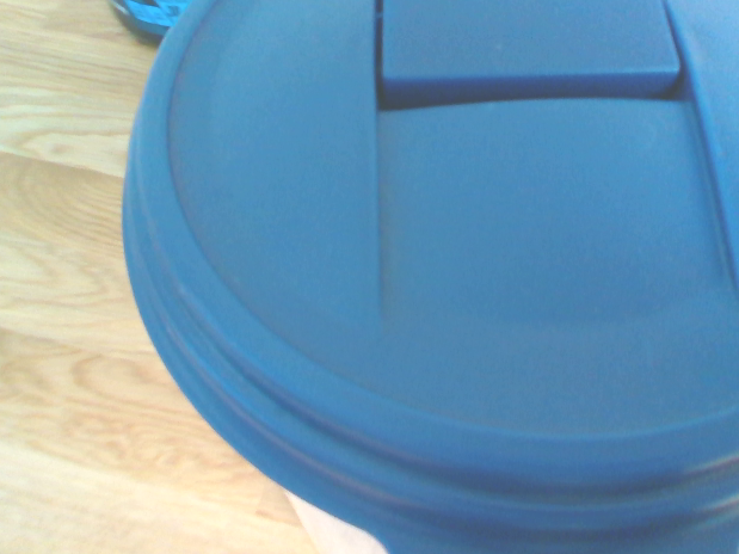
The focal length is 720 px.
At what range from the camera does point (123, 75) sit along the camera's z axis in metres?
0.453

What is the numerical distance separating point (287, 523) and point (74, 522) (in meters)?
0.090

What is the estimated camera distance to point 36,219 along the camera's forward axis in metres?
0.396

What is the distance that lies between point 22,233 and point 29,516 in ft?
0.508

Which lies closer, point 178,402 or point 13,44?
point 178,402

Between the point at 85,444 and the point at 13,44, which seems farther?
the point at 13,44

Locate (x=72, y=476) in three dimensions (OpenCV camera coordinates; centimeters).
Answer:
(-12.9, 8.7, 31.8)

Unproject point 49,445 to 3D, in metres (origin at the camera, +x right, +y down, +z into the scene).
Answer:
(-0.143, 0.075, 0.326)

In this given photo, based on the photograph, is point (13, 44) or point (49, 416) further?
point (13, 44)

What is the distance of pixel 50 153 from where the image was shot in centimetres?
42.1

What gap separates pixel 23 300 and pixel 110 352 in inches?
2.29

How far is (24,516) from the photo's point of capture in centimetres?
30.8

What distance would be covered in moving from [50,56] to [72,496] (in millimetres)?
289

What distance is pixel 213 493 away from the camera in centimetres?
31.0

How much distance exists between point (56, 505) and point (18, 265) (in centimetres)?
13.3

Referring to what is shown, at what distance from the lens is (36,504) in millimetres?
311

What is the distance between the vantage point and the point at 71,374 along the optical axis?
1.134ft

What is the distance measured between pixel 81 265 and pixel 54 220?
3.6cm

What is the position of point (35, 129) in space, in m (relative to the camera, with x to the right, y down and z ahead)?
(-0.198, -0.087, 0.431)

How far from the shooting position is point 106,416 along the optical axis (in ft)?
1.095

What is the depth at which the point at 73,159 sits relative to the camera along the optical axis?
0.418m
